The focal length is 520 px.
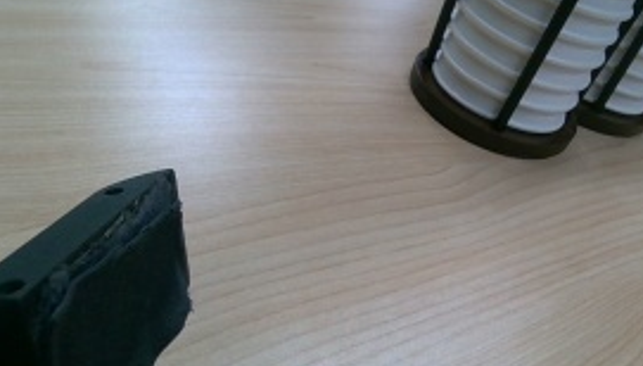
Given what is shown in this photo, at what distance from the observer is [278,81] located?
27.6 cm

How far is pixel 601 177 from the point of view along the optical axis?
0.282 metres

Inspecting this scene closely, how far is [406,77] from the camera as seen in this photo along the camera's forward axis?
313 millimetres

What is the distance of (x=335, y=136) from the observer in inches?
9.88

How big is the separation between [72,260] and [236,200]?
137 mm

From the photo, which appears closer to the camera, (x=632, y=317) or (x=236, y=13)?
(x=632, y=317)

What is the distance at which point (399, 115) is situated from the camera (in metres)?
0.279

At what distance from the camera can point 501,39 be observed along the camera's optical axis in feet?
0.812

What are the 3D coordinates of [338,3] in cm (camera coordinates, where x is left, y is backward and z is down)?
(-1.3, -37.0, -12.9)

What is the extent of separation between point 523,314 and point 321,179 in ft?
0.327

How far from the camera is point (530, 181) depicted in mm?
260

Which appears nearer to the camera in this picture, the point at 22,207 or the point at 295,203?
the point at 22,207

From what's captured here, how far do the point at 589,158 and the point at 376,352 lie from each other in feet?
0.672

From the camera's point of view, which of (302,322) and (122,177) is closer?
(302,322)

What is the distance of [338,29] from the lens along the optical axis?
338 millimetres

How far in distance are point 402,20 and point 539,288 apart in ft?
0.779

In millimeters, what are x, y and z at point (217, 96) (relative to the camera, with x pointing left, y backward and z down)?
(49, -253, -41)

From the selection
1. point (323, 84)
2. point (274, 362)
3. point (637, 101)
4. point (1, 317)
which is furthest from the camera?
point (637, 101)

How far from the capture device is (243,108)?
0.825 ft

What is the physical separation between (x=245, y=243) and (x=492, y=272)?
99 millimetres

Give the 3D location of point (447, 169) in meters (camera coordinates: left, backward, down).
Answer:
(-0.063, -0.252, -0.007)

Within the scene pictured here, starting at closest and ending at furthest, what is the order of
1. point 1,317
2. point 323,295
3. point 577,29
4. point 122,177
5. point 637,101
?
point 1,317
point 323,295
point 122,177
point 577,29
point 637,101

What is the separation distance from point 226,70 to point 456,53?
0.123m
